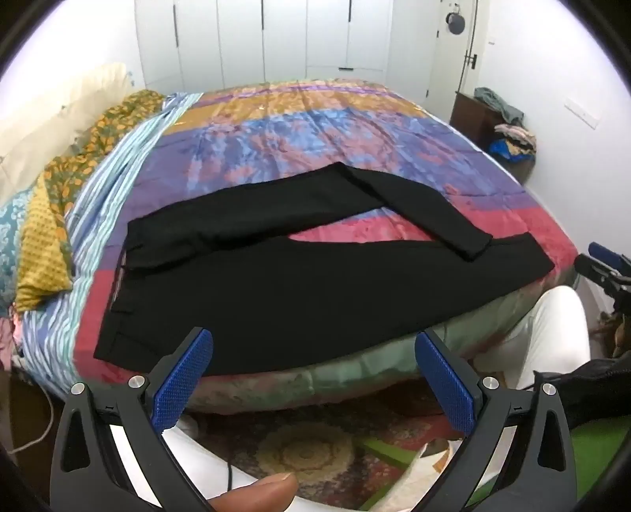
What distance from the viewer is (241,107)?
98.1 cm

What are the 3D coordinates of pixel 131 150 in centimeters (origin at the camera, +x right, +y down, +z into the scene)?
(-68.4, -41.3, 65.9)

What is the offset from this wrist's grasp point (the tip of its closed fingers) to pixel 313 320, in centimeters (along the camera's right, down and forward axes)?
(0.2, 5.0, 20.7)

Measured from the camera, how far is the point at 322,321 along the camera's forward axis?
0.335 m

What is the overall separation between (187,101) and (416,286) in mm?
1637

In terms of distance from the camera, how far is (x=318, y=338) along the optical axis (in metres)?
0.320

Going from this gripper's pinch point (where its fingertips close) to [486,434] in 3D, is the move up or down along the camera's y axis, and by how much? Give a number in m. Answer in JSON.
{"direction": "down", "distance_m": 0.018}

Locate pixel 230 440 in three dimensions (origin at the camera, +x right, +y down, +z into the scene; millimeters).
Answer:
(-249, 547, 555)

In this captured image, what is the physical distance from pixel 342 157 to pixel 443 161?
1.102 ft

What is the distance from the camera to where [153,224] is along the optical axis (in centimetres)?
46.1

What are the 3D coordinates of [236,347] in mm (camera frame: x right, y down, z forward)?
(-106, 120, 310)

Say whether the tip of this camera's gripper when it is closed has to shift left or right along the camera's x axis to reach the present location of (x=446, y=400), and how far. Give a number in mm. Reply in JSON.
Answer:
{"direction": "right", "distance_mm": 56}

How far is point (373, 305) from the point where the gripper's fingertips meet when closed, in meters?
0.238

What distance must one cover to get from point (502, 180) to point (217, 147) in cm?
97.1

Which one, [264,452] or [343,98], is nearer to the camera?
[264,452]

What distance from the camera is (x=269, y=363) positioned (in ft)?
0.981

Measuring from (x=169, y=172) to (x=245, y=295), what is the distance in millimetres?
509

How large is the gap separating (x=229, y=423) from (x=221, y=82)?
269.9cm

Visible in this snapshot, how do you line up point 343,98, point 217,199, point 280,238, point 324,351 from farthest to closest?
point 343,98, point 217,199, point 280,238, point 324,351

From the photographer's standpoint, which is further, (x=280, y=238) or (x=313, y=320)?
(x=280, y=238)

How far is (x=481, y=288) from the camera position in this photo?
1.178ft

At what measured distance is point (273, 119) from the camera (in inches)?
32.89

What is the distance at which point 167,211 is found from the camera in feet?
1.624

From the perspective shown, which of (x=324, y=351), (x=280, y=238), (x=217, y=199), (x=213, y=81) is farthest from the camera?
(x=213, y=81)

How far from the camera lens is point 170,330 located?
31.6 centimetres

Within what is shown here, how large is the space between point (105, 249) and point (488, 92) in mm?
2946

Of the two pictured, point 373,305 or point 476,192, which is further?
point 476,192
